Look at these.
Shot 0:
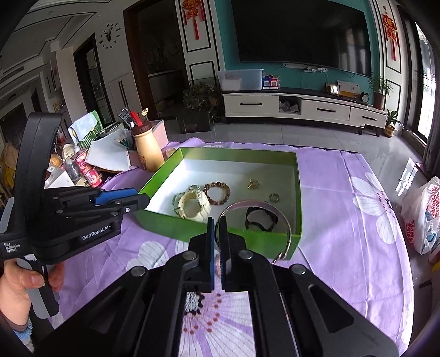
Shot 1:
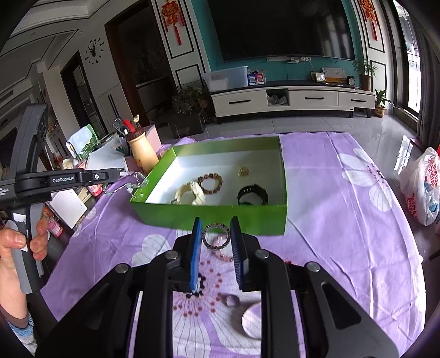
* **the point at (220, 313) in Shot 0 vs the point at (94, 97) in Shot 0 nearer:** the point at (220, 313) in Shot 0
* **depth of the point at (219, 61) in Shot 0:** 66 in
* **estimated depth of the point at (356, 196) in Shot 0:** 11 in
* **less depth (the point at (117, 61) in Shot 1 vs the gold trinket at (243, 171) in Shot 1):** the gold trinket at (243, 171) in Shot 1
